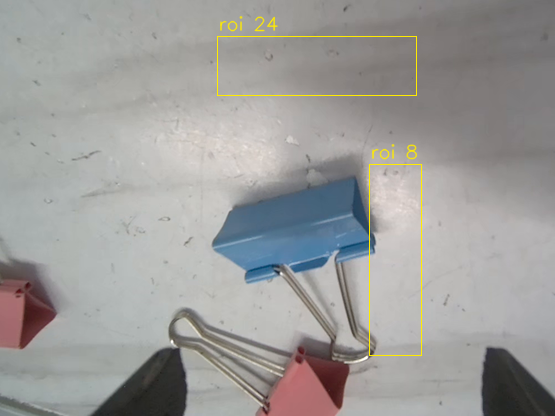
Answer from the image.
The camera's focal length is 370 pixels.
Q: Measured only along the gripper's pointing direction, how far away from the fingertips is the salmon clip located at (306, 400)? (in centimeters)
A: 3.6 cm.
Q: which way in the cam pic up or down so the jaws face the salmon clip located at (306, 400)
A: Down.
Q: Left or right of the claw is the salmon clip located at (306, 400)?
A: Left.
